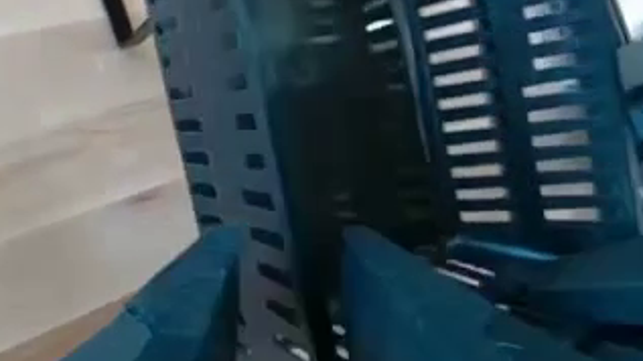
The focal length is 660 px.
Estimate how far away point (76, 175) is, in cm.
31.0
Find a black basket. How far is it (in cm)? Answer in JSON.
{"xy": [386, 35], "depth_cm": 21.8}
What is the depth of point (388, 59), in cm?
21.8
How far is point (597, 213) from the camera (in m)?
0.18
